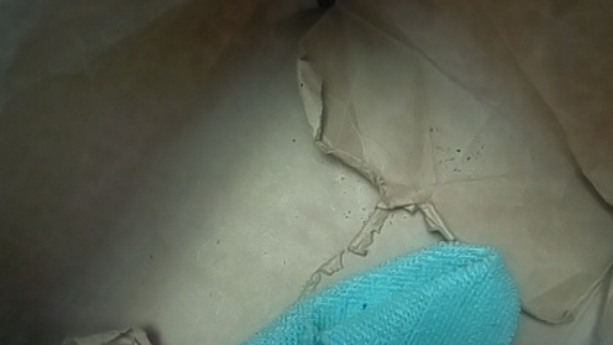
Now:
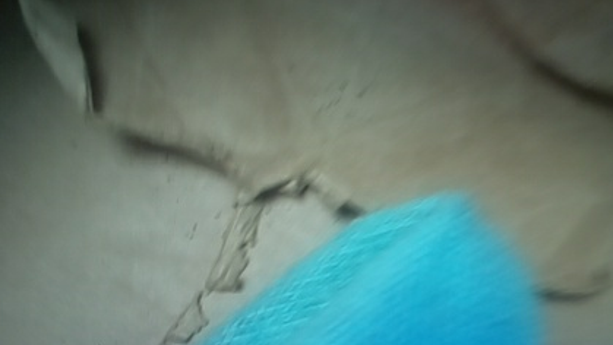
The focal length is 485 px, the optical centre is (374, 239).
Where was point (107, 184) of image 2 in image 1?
[307, 170]
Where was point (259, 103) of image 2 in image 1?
[407, 148]
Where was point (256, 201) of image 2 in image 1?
[388, 209]
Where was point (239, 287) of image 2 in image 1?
[365, 254]
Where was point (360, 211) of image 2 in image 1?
[444, 235]
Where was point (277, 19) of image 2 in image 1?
[432, 95]
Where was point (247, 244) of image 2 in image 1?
[376, 231]
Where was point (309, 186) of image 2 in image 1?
[420, 209]
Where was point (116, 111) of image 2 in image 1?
[329, 138]
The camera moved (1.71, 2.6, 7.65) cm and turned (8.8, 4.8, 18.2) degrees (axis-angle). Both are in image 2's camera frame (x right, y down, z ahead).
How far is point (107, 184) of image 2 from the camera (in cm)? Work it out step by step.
Same point in image 1: (307, 170)
Lens distortion: too large to triangulate
Depth by eye: about 10.7 cm
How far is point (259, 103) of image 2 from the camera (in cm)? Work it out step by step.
Same point in image 1: (407, 148)
Lens distortion: small
Without the rotation = (407, 148) rotated by (-8.8, -4.8, -18.2) degrees = (349, 223)
Parallax in y = 223 - 103 = 120 px
Pixels from centre = 223 - 239 = -16 px
Depth = (focal length * move down - pixels from centre * move ahead) / parallax = (485 * 2.6 - (-16) * 7.65) / 120 = (1261 - (-122.4)) / 120 = 1383.4 / 120 = 11.5 cm
